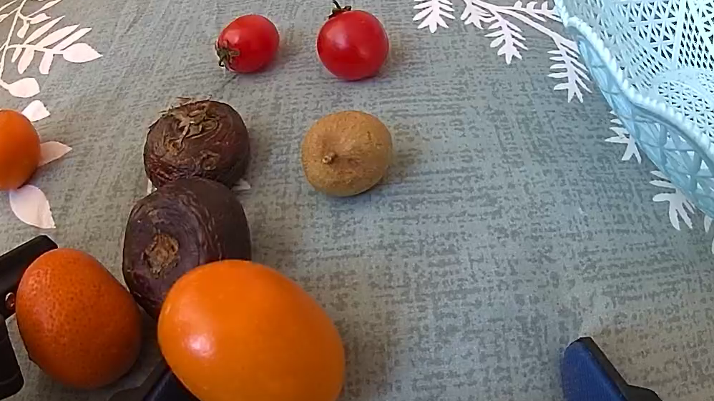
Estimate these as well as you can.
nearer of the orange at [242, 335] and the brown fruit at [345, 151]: the orange
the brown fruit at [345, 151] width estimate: 2.7 centimetres
